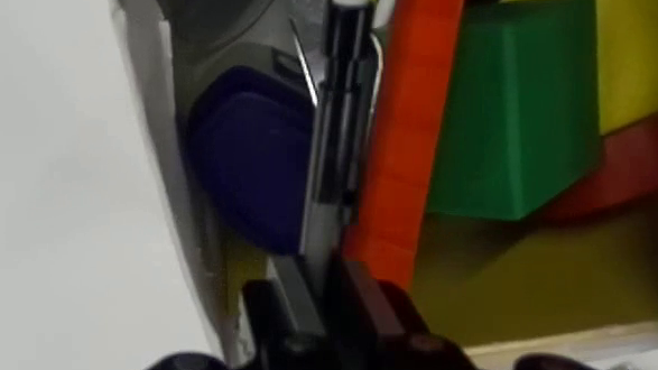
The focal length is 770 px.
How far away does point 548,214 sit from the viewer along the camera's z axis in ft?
0.882

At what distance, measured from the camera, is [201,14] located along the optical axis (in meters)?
0.275

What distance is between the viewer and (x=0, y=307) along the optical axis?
0.326m

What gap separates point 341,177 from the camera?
0.530ft

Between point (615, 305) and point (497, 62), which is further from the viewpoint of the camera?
point (615, 305)

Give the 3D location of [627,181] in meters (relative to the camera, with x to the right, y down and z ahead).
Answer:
(0.085, -0.001, 0.250)

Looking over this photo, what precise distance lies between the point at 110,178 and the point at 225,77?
91 mm

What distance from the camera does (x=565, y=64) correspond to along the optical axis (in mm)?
217

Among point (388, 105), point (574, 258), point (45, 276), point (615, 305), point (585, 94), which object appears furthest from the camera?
point (45, 276)

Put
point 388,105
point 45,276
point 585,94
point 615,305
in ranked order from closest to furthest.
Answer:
point 388,105 < point 585,94 < point 615,305 < point 45,276

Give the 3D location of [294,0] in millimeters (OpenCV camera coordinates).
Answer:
(-11, -55, 235)

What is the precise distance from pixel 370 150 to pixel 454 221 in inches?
4.50

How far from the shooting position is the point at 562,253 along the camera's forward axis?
27.8 cm

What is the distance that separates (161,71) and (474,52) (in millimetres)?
80

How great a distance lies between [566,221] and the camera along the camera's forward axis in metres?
0.290

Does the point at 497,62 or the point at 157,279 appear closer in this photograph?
the point at 497,62

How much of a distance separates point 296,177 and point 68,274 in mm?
141

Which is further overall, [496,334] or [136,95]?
[496,334]

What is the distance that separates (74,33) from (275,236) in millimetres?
113

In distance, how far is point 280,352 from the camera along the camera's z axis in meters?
0.121

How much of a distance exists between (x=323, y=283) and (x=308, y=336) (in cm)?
3.9

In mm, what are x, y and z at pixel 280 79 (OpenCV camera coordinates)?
(-16, -33, 246)

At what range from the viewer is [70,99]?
0.290 m
